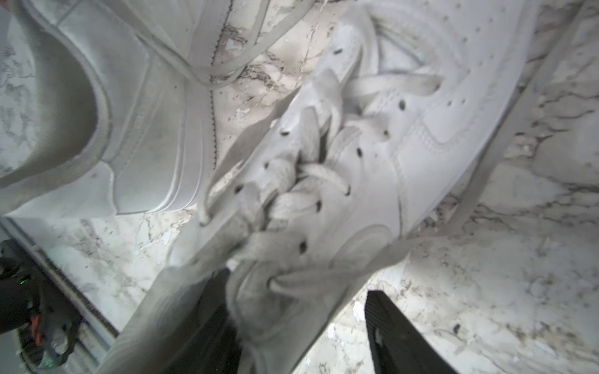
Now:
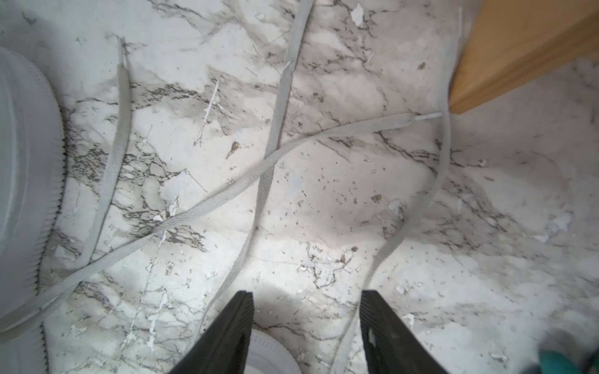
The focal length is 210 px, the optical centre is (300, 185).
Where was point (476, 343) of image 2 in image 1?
out of view
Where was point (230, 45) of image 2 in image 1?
out of view
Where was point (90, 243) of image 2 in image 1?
[256, 25]
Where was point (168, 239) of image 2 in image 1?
[330, 0]
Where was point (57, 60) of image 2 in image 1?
out of view
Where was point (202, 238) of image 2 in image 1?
out of view
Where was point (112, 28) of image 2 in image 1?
out of view
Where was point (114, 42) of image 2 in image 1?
out of view
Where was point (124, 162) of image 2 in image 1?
out of view
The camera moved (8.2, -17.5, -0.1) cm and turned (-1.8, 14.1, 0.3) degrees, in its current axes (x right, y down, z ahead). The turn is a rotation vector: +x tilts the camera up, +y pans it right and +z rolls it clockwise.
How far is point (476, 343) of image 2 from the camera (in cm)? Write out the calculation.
Same point in image 1: out of view, so can't triangulate
Estimated depth ≈ 13.9 cm
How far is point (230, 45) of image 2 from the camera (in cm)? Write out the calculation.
Same point in image 1: out of view, so can't triangulate
Estimated depth ≈ 14.8 cm
